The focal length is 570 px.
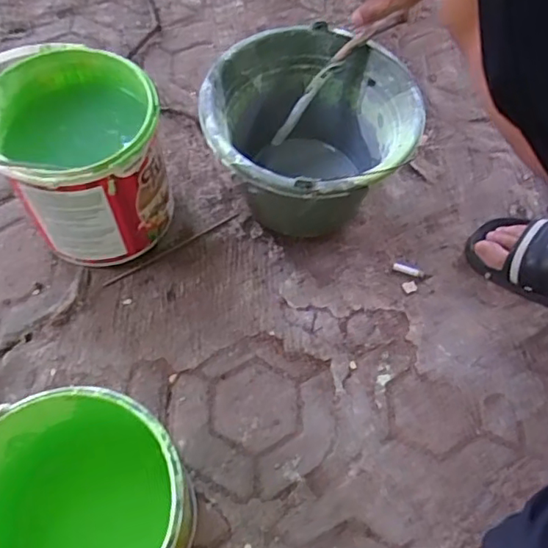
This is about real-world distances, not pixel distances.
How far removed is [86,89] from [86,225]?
172mm

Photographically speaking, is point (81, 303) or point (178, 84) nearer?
point (81, 303)

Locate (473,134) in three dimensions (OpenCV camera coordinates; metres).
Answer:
(0.292, -0.204, 0.829)

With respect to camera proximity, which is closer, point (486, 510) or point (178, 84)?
point (486, 510)

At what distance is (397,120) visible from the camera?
2.198 feet

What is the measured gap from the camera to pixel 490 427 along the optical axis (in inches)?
25.44

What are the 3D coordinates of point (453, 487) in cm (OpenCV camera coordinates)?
(19.4, 23.0, 62.1)

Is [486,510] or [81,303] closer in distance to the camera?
[486,510]

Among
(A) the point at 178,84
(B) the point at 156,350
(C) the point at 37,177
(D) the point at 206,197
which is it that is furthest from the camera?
(A) the point at 178,84

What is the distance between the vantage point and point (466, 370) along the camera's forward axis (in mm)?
673

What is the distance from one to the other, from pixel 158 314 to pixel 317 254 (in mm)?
215

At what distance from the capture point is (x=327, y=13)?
0.944m

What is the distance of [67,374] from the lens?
666 mm

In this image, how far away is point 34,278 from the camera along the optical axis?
0.729 m

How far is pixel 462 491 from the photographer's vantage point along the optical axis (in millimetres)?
619

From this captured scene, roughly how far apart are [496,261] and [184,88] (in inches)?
20.33

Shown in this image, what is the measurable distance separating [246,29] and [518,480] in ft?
2.479

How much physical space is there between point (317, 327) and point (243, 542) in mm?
249

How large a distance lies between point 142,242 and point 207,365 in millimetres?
174

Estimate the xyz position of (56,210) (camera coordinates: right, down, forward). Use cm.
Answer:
(-23.1, -6.8, 61.4)

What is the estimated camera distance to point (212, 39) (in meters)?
0.909

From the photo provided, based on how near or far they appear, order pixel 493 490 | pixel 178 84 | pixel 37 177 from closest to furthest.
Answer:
pixel 37 177 < pixel 493 490 < pixel 178 84

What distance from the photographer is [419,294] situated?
0.715m
